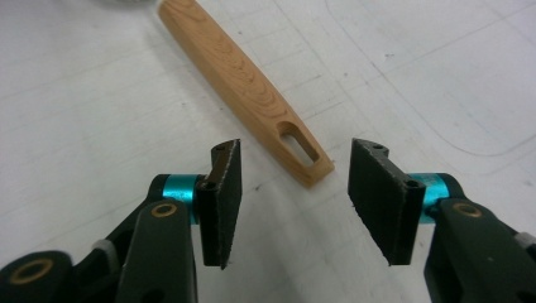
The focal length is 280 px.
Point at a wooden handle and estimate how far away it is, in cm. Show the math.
Location: (247, 91)
Edge pixels: (227, 103), (262, 73)
Apparent size = √((262 - 227)² + (103 - 73)²) = 46 px
Real size ≈ 2.1 cm
Distance from the camera = focal length × real size / apparent size = 280 × 2.1 / 46 = 12.8 cm
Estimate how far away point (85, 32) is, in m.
0.154
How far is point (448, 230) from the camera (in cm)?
6.0
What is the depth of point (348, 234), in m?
0.117
